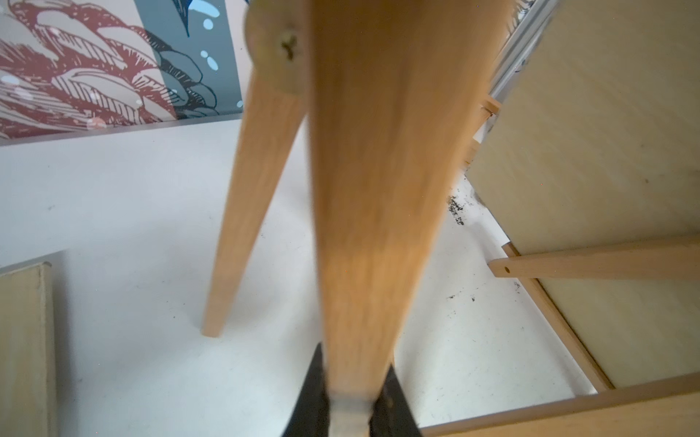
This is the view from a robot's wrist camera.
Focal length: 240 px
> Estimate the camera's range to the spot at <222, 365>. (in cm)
20.2 centimetres
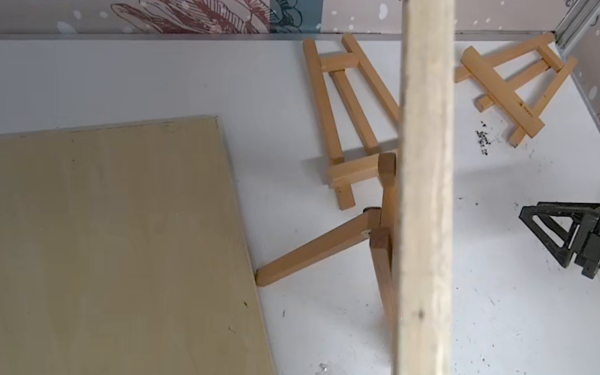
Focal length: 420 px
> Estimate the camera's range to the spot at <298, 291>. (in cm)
55.0 centimetres
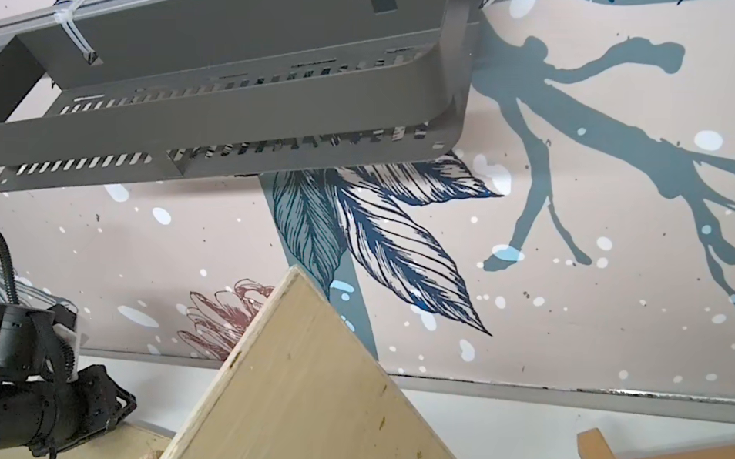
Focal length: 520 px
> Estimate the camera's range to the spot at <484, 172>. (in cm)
47.7 centimetres
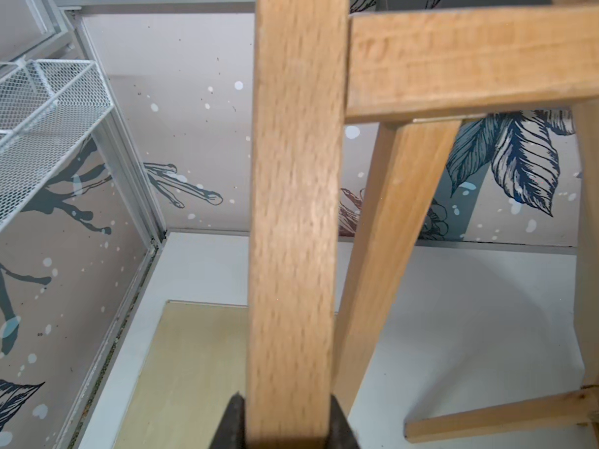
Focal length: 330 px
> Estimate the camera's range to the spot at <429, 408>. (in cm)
46.0 centimetres
